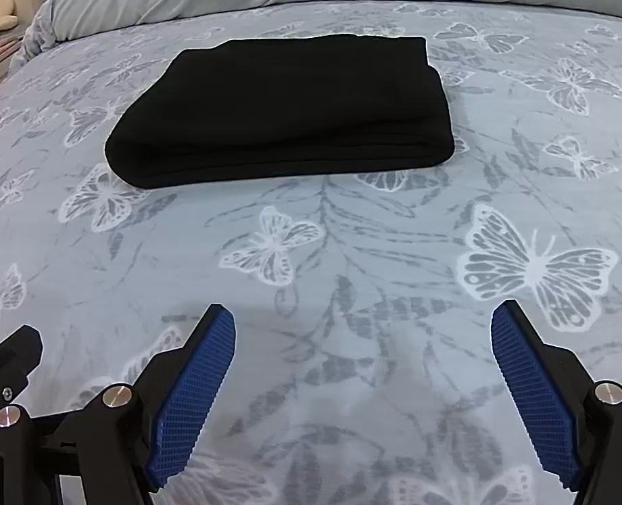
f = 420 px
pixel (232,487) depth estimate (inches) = 7.4
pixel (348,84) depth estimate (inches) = 13.8
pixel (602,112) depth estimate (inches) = 14.7
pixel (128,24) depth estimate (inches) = 35.8
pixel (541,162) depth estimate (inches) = 12.8
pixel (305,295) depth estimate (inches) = 10.5
